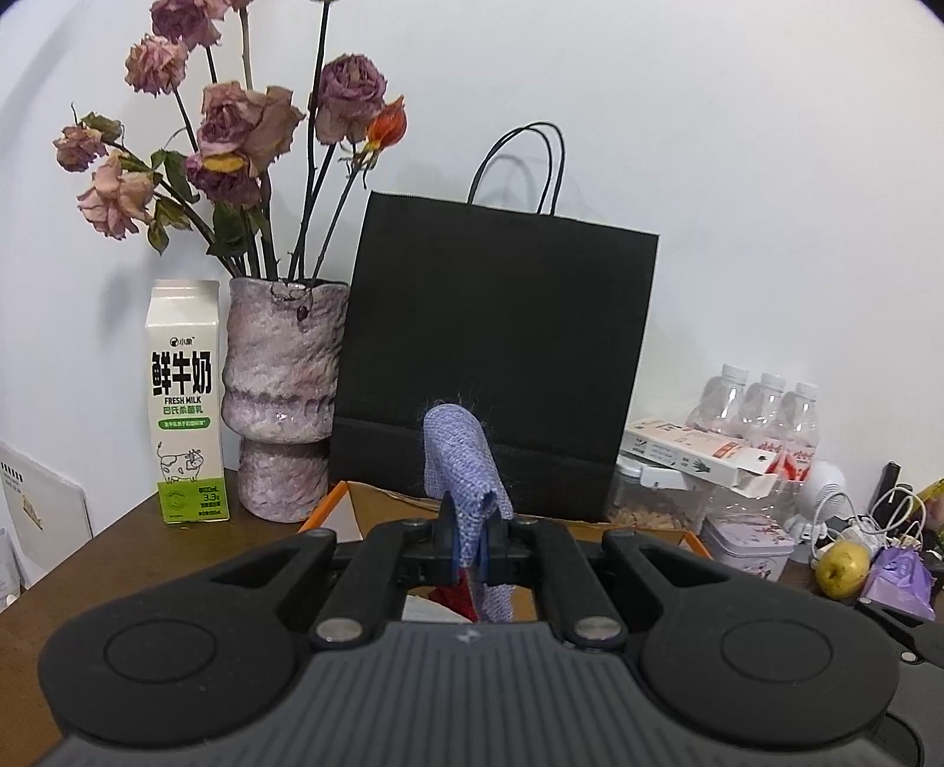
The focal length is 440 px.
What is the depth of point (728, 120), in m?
0.39
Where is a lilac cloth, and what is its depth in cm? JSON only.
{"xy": [460, 464], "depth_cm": 12.7}
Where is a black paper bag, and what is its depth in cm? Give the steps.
Location: (516, 318)
Edge pixels: (344, 333), (633, 380)
Size in the image = sqrt((633 - 344)**2 + (380 - 333)**2) = 293 px
True size ~ 24.7 cm
Distance = focal length * true size / size in the image = 440 * 24.7 / 293 = 37.1 cm
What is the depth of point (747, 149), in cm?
39.6
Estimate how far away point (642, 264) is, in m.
0.33
